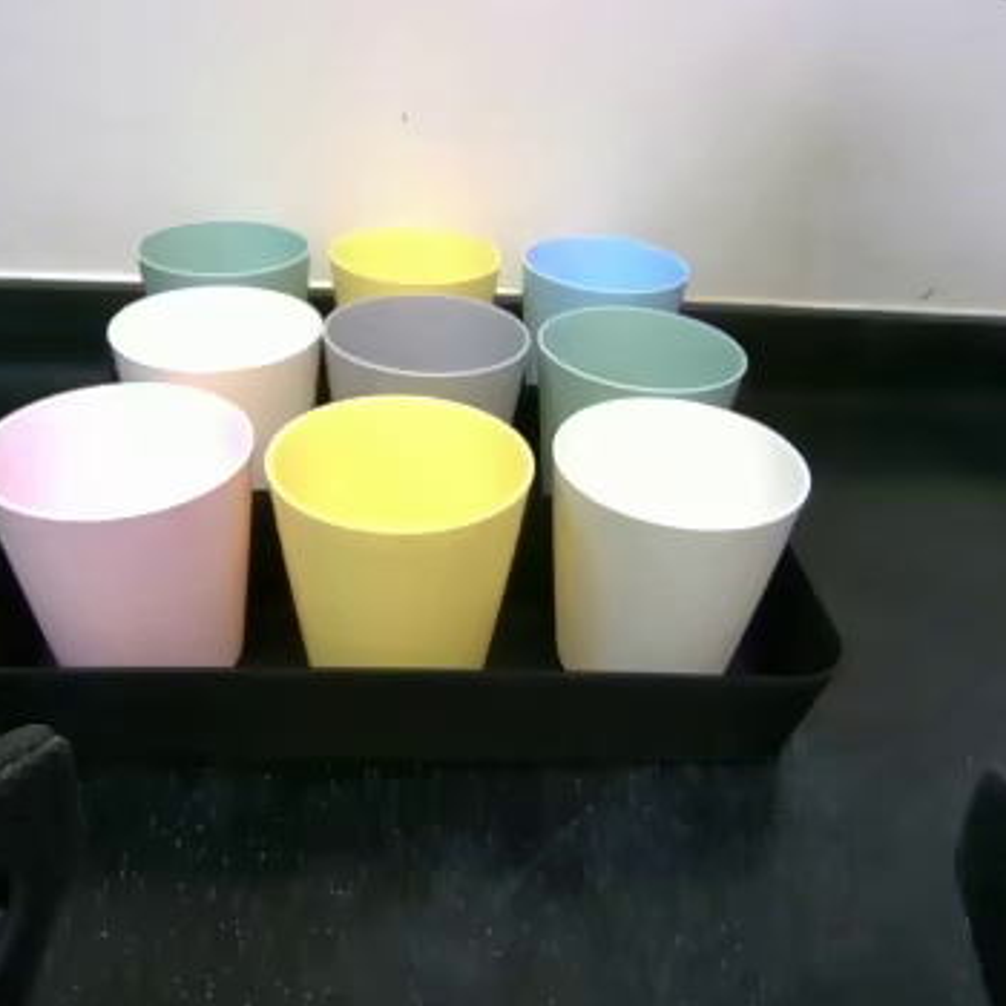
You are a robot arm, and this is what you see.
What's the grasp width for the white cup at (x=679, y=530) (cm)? ~6.5 centimetres
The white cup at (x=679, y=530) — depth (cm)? ~24.5 centimetres
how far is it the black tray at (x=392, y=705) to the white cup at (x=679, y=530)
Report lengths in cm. ~9.5 centimetres
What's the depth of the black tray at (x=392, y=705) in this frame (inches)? ~10.5 inches
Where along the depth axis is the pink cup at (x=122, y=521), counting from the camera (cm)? ~23.8 centimetres
